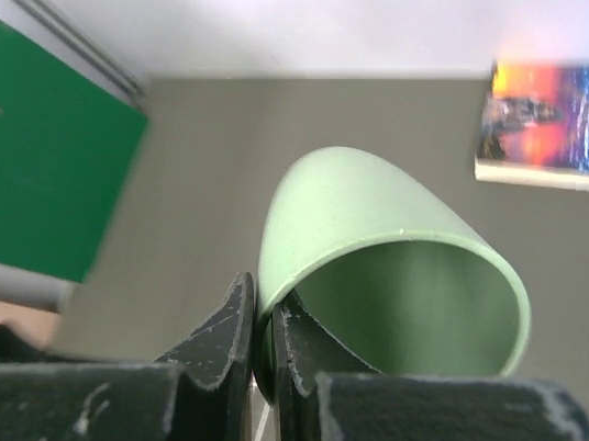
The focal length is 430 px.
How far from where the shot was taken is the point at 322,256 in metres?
0.105

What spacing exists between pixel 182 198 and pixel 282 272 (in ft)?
2.005

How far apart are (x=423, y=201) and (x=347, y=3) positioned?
0.474 m

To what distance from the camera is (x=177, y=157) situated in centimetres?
72.8

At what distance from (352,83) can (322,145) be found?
0.348 ft

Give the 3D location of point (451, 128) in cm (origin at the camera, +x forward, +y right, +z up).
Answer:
(57.3, 20.5, 12.0)

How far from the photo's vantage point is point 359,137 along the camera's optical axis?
0.616 metres

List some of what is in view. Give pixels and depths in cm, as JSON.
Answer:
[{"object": "book", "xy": [557, 126], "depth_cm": 50.0}]

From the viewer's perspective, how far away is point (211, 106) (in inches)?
28.97

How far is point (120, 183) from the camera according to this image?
29.45 inches

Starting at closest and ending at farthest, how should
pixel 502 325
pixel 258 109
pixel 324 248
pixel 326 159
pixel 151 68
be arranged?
pixel 324 248 → pixel 502 325 → pixel 326 159 → pixel 258 109 → pixel 151 68

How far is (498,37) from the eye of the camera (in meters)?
0.518

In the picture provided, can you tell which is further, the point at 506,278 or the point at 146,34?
the point at 146,34

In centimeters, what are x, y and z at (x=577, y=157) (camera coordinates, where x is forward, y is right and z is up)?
(48.2, 31.0, 6.9)

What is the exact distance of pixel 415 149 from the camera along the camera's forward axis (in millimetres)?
581

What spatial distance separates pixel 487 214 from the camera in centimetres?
52.3

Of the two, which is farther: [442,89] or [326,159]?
[442,89]

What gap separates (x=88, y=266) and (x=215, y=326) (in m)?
0.709
